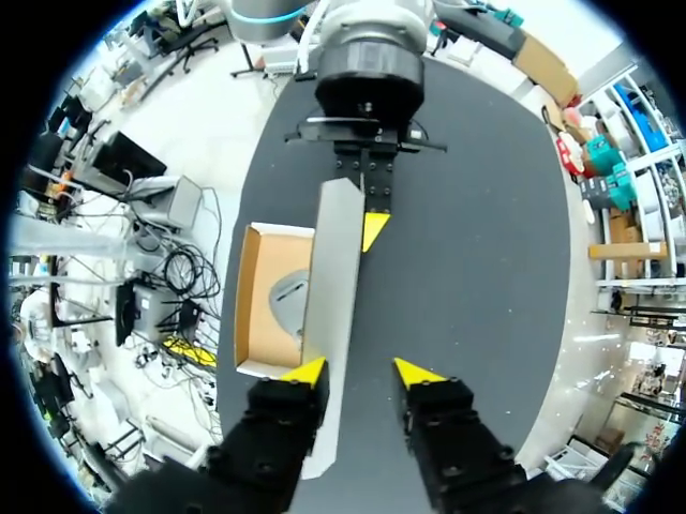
is the camera less than 0.098 m away from pixel [377, 203]
Write 1 for yes and 0 for no.

0

I need to know if pixel [378, 228] is closer than 0.076 m to the camera. Write 1 for yes and 0 for no.

0

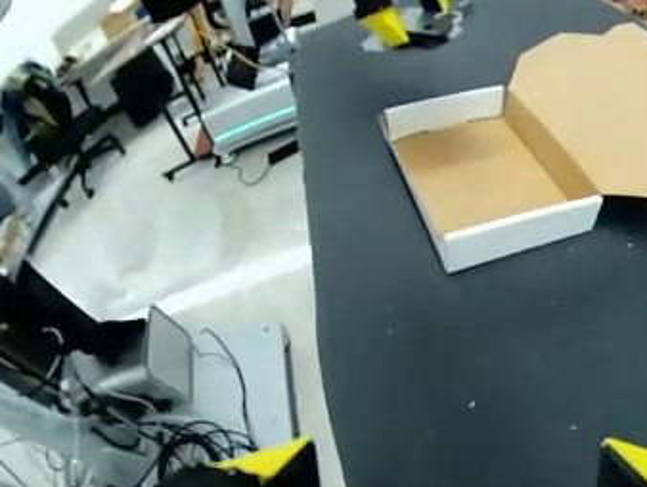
is the camera less than 0.3 m away from pixel [500, 23]
Write 1 for yes and 0 for no.

0

I need to know if pixel [282, 252] is closer than 0.67 m to the camera. Write 1 for yes and 0 for no.

0

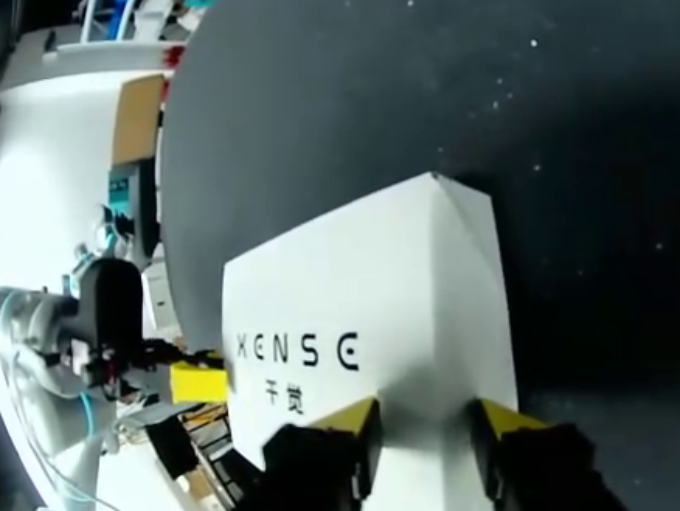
is the camera less than 0.3 m away from pixel [272, 272]
Write 1 for yes and 0 for no.

1

I need to know if pixel [508, 202] is closer than 0.05 m to the camera. Write 1 for yes and 0 for no.

0

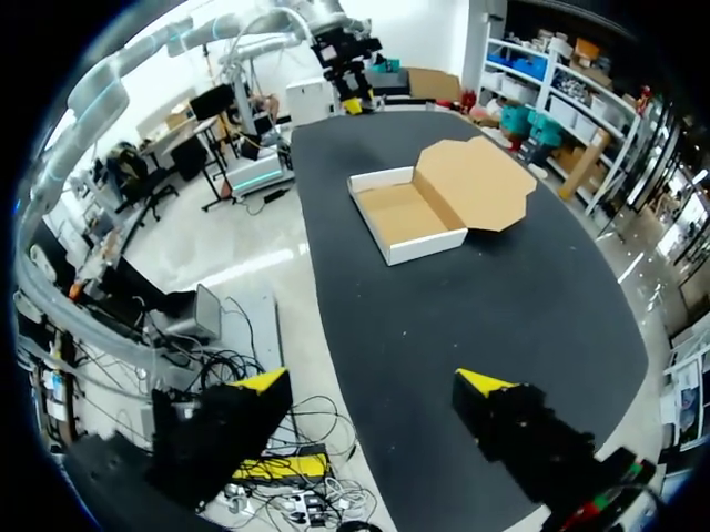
is the camera less than 3.5 m away from pixel [269, 178]
Write 1 for yes and 0 for no.

1

I need to know if pixel [476, 204] is closer than 0.22 m to the camera. Write 1 for yes and 0 for no.

0

